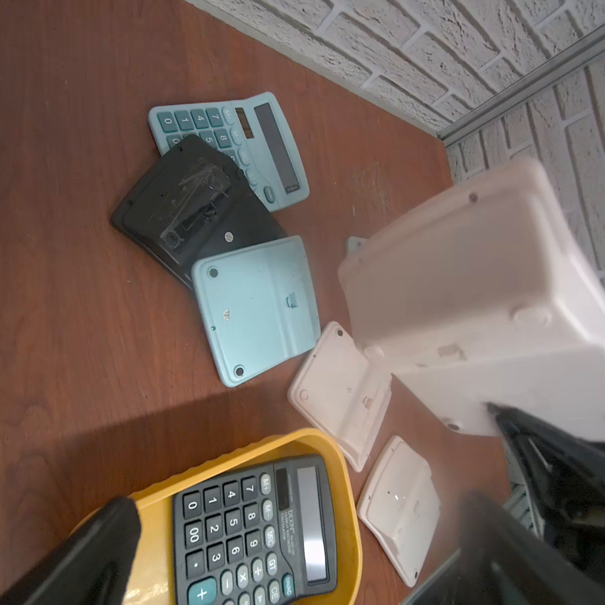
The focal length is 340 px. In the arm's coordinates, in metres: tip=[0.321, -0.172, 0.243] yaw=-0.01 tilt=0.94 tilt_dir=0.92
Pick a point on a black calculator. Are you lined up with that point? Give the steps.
Black calculator: at (256, 518)
Where the gripper would land if lowered vertically: (117, 435)
Offset right in the picture ≈ 0.115 m
Offset up in the picture ≈ -0.072 m
Picture right, in the arm's axes = (cos(yaw), sin(yaw)) = (cos(-0.01), sin(-0.01)) = (1.000, -0.010)
Picture up, in the arm's axes = (-sin(yaw), cos(yaw)) = (0.010, 1.000)
Move = offset right × picture right + offset up × picture up = 0.115 × (1.000, -0.010) + (-0.072) × (0.010, 1.000) = (0.114, -0.073) m
Goal = tip + move = (0.321, -0.172) + (0.114, -0.073) = (0.435, -0.245) m
Length of the move = √(0.114² + (-0.073)²) = 0.135 m
Lined up (within 0.02 m)? 0.135 ≥ 0.02, so no
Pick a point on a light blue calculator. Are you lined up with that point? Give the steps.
Light blue calculator: at (253, 284)
Where the gripper would land if lowered vertically: (117, 435)
Offset right in the picture ≈ 0.101 m
Offset up in the picture ≈ 0.130 m
Picture right, in the arm's axes = (cos(yaw), sin(yaw)) = (cos(-0.01), sin(-0.01)) = (1.000, -0.010)
Picture up, in the arm's axes = (-sin(yaw), cos(yaw)) = (0.010, 1.000)
Move = offset right × picture right + offset up × picture up = 0.101 × (1.000, -0.010) + 0.130 × (0.010, 1.000) = (0.102, 0.129) m
Goal = tip + move = (0.321, -0.172) + (0.102, 0.129) = (0.423, -0.043) m
Length of the move = √(0.102² + 0.129²) = 0.164 m
Lined up (within 0.02 m)? 0.164 ≥ 0.02, so no
